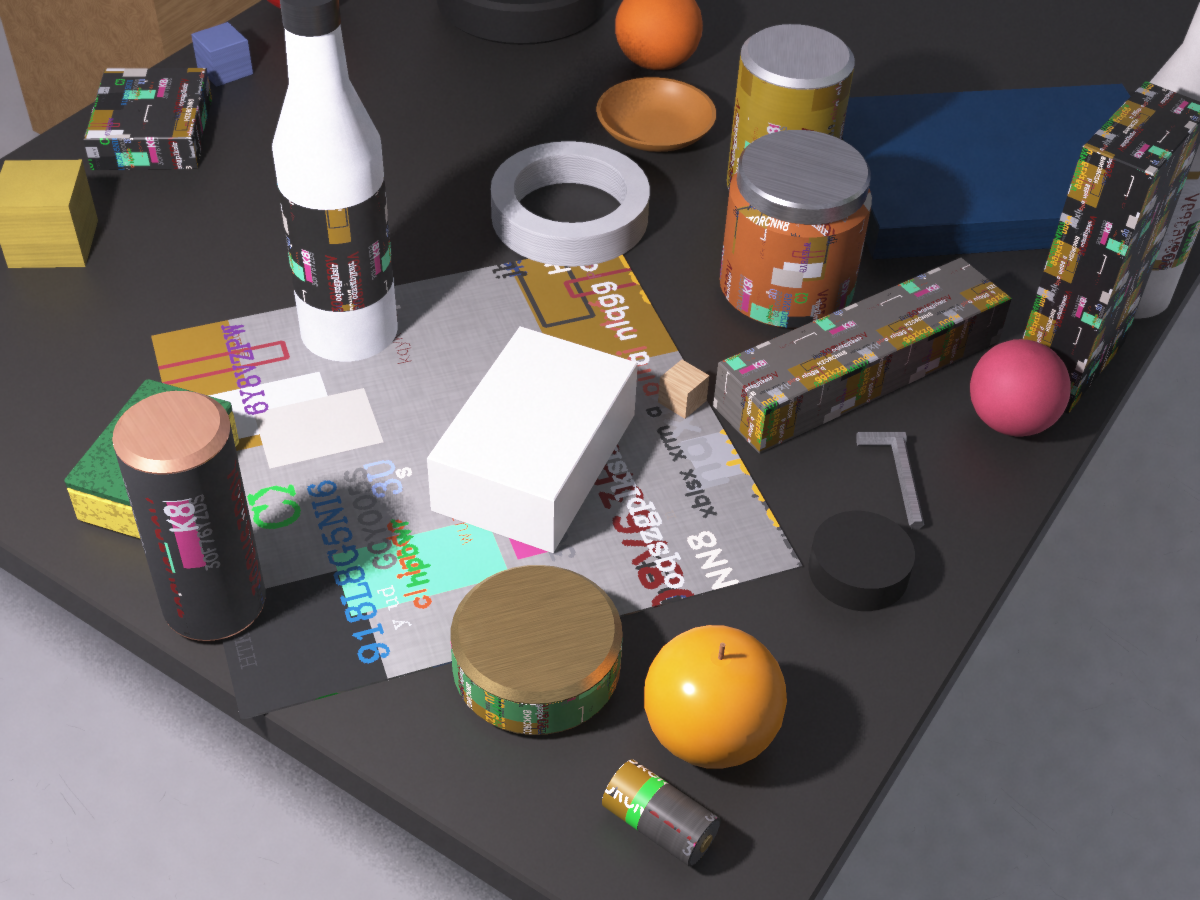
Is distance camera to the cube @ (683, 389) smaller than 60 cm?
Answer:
No.
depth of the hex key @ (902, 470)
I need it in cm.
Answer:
86 cm.
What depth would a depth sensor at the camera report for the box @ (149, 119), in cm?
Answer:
105 cm.
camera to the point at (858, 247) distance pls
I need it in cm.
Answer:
93 cm.
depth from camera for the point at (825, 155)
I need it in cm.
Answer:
92 cm.
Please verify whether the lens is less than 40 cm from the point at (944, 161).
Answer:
No.
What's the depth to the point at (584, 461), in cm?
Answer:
82 cm.
